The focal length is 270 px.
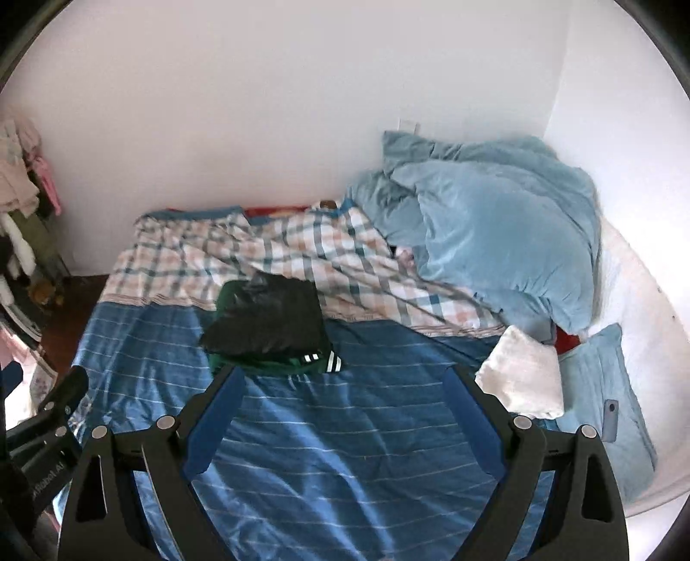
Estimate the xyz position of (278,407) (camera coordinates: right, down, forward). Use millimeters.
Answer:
(-164, 289, 603)

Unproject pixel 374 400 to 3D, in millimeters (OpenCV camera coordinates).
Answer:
(79, 284, 650)

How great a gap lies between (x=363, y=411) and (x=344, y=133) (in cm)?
101.1

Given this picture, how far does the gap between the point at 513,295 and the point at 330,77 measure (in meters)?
1.032

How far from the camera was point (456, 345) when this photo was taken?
2.551ft

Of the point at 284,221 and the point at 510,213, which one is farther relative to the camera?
the point at 284,221

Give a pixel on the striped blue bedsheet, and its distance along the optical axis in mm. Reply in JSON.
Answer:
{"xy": [345, 453], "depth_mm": 541}

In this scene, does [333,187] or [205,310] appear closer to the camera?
[205,310]

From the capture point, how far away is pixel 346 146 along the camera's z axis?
3.248 ft

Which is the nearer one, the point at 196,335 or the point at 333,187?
the point at 196,335

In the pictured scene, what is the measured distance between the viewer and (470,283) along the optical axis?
761 millimetres

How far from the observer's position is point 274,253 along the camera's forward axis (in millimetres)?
948

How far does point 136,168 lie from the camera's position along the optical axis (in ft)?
2.832

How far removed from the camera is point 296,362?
64.8cm

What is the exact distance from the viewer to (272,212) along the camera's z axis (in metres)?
1.137

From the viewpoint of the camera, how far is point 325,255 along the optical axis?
938 millimetres

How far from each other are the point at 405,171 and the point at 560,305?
779 millimetres

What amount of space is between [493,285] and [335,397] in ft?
1.869
